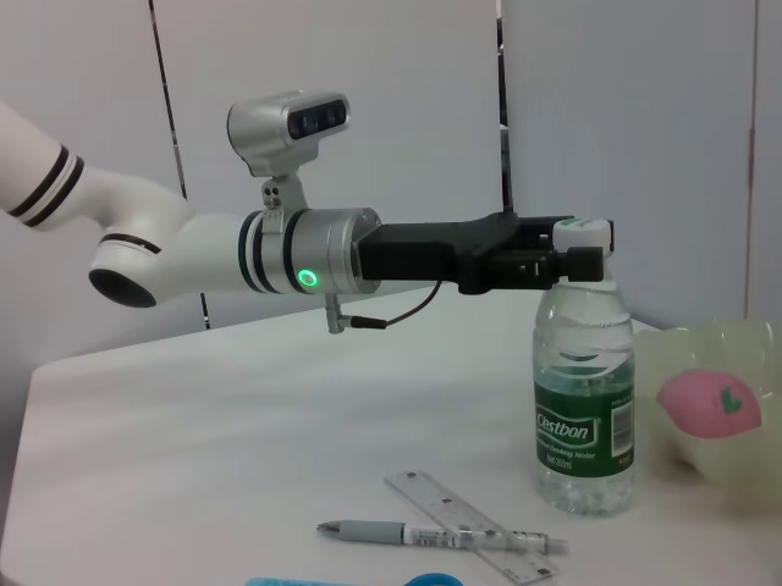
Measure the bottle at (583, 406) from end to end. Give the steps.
Physical size ≈ 14.4 cm
Edges: (583, 283), (583, 514)
Size in pixels = 514 - 283 = 231 px
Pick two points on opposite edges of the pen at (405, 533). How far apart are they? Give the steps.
Physical size ≈ 15.0 cm
Edges: (318, 527), (566, 546)
Size in pixels = √((566 - 318)² + (546 - 527)²) = 249 px
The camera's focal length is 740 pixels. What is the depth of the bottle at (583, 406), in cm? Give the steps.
Distance from the camera = focal length · physical size / size in pixels = 740 · 14.4 / 231 = 46.1 cm
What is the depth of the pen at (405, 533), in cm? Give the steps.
Distance from the camera = focal length · physical size / size in pixels = 740 · 15.0 / 249 = 44.6 cm
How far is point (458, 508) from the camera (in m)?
0.469
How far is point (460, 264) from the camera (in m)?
0.445
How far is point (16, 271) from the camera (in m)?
0.798
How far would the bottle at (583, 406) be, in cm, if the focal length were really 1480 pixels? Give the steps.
Distance from the camera = focal length · physical size / size in pixels = 1480 · 14.4 / 231 = 92.3 cm
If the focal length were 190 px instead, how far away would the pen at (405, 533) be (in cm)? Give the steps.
Distance from the camera = focal length · physical size / size in pixels = 190 · 15.0 / 249 = 11.4 cm
